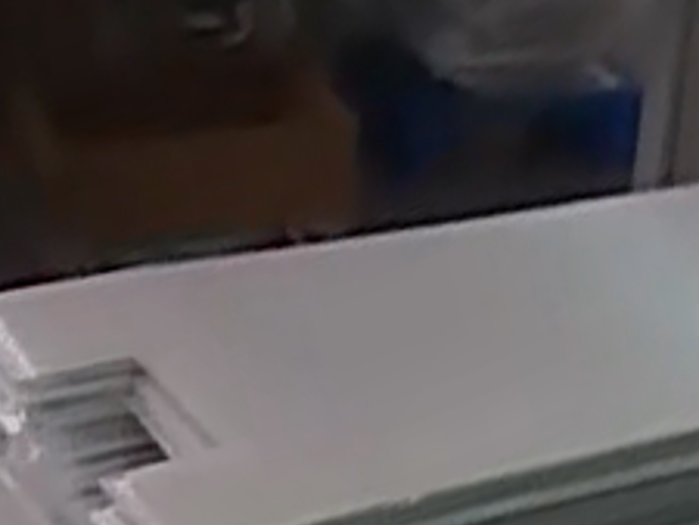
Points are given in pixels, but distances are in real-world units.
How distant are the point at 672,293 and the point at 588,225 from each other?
0.156ft

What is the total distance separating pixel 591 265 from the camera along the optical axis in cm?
86.4

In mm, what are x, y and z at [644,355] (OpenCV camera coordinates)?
(130, 41, 875)

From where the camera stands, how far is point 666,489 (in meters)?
0.648

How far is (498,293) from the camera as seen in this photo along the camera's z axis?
33.60 inches

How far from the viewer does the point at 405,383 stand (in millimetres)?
861

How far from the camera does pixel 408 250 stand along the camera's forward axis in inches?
32.65

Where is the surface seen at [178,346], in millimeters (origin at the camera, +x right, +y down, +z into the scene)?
(-67, 33, 798)

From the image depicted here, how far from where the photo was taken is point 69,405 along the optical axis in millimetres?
682

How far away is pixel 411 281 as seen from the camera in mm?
829

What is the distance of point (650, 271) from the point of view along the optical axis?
2.875 ft

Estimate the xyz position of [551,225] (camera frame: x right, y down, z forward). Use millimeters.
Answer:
(87, -16, 861)

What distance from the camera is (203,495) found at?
2.076 ft

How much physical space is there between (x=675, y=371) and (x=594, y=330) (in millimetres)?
44
